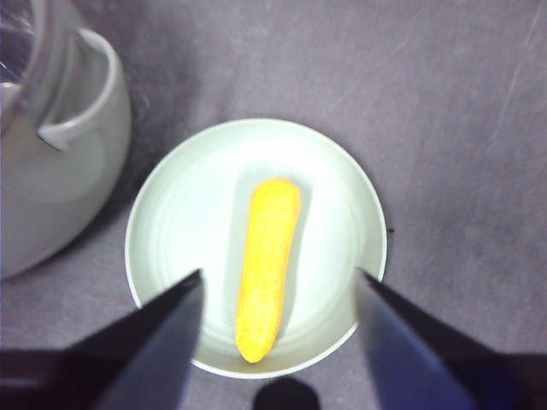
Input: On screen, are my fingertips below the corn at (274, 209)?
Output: Yes.
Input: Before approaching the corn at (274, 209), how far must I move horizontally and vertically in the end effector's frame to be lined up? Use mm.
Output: Move the gripper 4 mm left and 35 mm down.
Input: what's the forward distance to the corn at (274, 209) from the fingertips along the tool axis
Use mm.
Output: Around 149 mm forward.
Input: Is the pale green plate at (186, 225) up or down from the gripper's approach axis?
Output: Shift down.
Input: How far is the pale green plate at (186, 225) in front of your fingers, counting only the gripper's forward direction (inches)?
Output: Roughly 7.1 in ahead of the tips.
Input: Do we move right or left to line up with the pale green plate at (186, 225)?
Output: It's left for the pale green plate at (186, 225).
